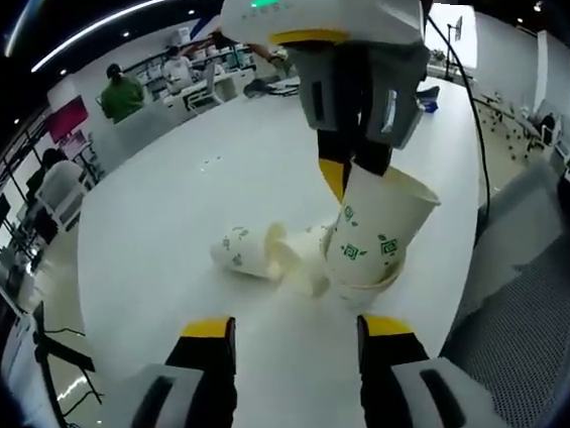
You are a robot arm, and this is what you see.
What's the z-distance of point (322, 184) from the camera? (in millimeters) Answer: About 395 millimeters from the camera.
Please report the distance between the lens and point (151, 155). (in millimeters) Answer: Around 719 millimeters.
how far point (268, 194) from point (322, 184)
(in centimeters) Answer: Somewhere around 10.2 centimeters.
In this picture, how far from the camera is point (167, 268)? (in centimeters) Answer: Maybe 31.4 centimeters.
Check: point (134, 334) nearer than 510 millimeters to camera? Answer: yes
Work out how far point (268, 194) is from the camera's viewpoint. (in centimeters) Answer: Maybe 39.9 centimeters.
